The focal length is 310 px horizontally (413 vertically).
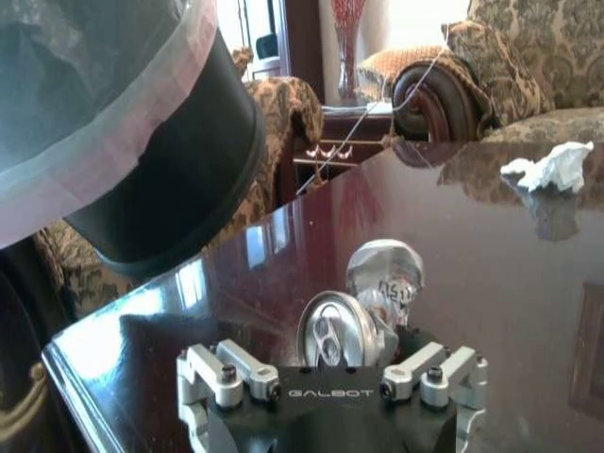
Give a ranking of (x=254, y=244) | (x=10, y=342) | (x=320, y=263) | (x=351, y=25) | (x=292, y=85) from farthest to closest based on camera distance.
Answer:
1. (x=351, y=25)
2. (x=292, y=85)
3. (x=10, y=342)
4. (x=254, y=244)
5. (x=320, y=263)

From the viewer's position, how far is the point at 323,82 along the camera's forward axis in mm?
2490

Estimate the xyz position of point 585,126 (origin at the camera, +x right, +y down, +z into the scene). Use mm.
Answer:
(844, -234, 926)

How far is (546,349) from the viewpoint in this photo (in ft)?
0.632

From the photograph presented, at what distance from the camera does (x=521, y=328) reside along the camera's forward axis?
20.8 centimetres

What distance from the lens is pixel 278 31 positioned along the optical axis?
2171 mm

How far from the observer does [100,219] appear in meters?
0.305

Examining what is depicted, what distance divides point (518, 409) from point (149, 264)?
1.136 feet

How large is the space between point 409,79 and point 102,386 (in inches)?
48.92

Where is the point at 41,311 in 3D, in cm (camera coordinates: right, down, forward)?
(-51.4, 11.9, 58.9)

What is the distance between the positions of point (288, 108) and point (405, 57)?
0.940m

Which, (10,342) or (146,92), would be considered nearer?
(146,92)

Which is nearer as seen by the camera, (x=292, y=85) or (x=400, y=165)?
(x=400, y=165)

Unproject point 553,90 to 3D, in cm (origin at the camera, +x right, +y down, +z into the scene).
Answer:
(106.1, -45.1, 131.2)

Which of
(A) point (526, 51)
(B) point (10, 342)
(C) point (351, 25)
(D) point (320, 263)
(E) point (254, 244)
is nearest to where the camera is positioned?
(D) point (320, 263)

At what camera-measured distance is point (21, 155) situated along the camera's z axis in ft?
0.582

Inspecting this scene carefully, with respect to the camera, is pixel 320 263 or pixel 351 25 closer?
pixel 320 263

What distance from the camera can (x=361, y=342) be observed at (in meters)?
0.166

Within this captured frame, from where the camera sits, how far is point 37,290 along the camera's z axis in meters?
0.580

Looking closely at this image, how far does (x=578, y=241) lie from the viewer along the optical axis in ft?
0.983

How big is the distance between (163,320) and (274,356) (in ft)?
0.394

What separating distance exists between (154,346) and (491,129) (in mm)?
1234

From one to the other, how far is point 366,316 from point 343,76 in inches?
84.78
